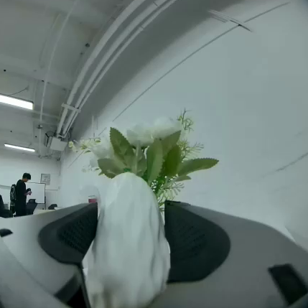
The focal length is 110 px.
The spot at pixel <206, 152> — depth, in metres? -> 0.762m
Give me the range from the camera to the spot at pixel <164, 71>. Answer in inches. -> 42.5in
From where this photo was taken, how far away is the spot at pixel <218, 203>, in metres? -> 0.657m
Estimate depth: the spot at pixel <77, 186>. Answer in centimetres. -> 224.1cm
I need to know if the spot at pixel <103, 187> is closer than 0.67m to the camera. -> no
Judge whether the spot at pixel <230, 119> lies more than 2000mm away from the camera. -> no
